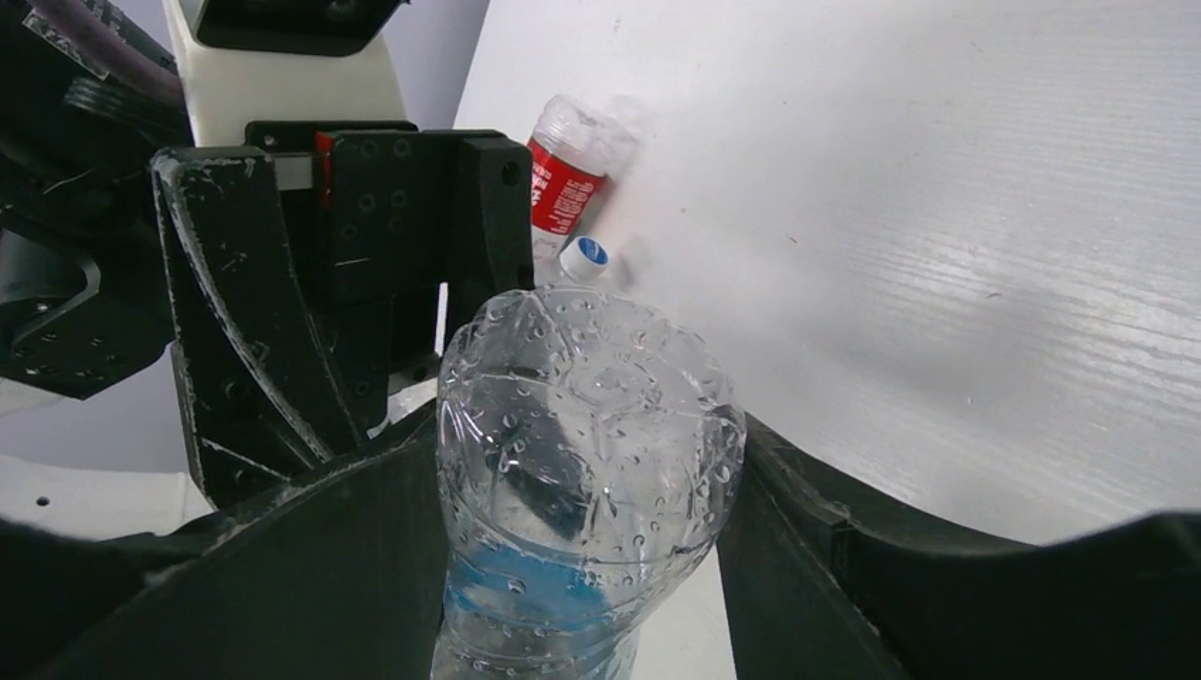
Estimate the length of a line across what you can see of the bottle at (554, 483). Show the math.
Real size ≈ 5.6 cm
Opposite edges: (440, 481), (736, 488)
Apparent size = √((736 - 440)² + (488 - 481)²) = 296 px
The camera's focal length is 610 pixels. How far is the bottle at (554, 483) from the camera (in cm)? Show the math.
Depth = focal length · real size / apparent size = 610 · 5.6 / 296 = 11.5 cm
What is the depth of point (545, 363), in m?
0.12
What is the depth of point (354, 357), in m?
0.18
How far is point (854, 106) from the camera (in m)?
0.32
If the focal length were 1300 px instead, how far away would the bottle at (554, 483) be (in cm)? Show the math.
Depth = focal length · real size / apparent size = 1300 · 5.6 / 296 = 24.6 cm
